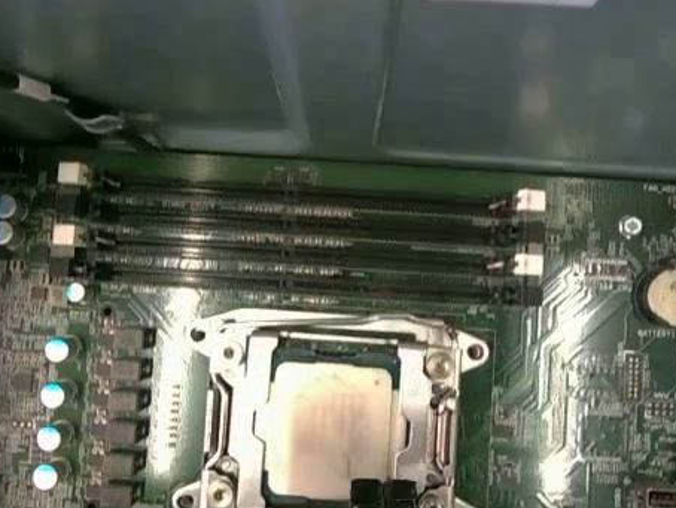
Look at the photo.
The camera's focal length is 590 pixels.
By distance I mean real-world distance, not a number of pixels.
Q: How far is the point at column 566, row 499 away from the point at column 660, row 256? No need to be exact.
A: 9 cm
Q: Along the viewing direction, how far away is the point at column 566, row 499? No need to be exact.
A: 19 cm
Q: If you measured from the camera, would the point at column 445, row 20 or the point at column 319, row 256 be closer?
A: the point at column 445, row 20
